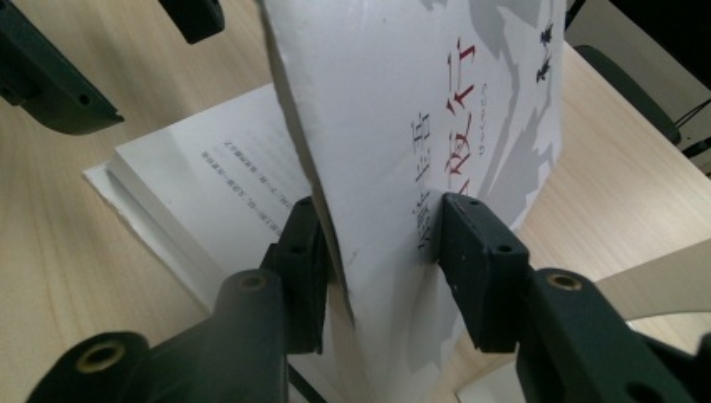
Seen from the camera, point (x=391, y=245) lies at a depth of 8.4 cm.
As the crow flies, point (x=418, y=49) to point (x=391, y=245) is 5.2 cm.
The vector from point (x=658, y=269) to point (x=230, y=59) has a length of 28.1 cm.
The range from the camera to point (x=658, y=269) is 20.9 cm.
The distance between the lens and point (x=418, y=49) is 9.6 cm.
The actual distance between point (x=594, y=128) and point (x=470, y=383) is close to 29.0 cm.
